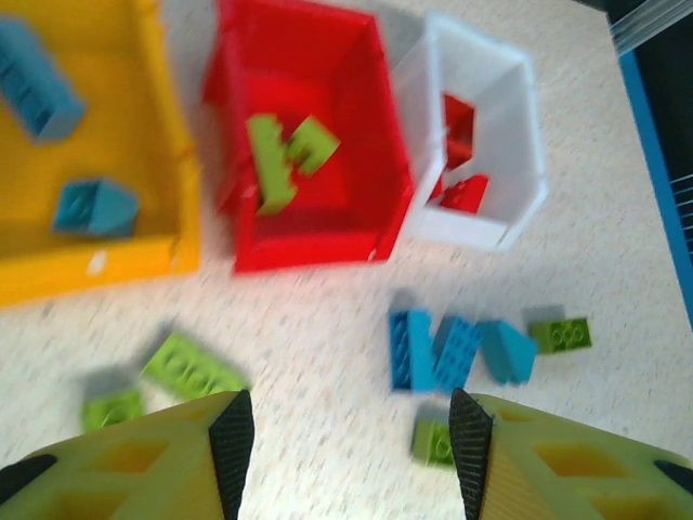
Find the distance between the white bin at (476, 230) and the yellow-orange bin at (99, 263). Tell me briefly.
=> It's about 0.282 m.
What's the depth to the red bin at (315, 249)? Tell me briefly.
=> I'd say 0.289 m.
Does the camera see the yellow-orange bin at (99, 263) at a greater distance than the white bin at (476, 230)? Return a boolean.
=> false
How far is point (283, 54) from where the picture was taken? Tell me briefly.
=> About 0.323 m from the camera.
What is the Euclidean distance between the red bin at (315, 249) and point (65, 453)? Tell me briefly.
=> About 0.230 m, straight-line.
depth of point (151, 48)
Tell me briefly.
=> 0.231 m or so.
